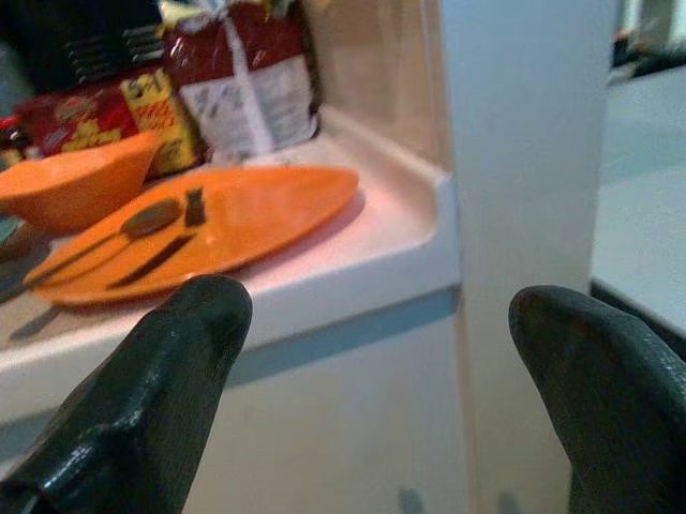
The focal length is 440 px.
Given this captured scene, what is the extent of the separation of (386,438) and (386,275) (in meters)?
0.15

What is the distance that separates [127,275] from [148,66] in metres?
0.34

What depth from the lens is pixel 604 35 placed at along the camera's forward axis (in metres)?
0.21

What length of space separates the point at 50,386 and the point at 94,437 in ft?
0.70

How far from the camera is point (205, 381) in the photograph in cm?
7.8

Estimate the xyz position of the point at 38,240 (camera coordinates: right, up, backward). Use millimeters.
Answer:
(-281, 17, -397)

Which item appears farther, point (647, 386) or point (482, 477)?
point (482, 477)

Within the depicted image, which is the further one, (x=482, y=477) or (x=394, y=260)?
(x=482, y=477)

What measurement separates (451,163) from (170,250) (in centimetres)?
19.6

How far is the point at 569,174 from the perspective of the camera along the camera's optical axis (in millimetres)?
249

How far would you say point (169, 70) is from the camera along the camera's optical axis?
0.50m

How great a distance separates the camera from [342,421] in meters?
0.31

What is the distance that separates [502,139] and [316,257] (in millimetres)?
121

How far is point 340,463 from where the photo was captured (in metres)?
0.33

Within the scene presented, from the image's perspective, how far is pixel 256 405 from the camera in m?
0.29

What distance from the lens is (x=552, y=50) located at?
0.21m

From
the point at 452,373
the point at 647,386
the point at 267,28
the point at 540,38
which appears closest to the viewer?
the point at 647,386

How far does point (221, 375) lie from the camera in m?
0.09

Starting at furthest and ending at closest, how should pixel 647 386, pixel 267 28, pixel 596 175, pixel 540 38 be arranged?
1. pixel 267 28
2. pixel 596 175
3. pixel 540 38
4. pixel 647 386

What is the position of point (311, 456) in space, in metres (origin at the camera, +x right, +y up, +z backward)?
(-0.026, -0.147, -0.323)

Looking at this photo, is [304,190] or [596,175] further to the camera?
[304,190]

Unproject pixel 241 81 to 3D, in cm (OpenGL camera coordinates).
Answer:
(-12.0, 20.2, -50.0)

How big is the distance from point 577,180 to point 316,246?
15.8cm
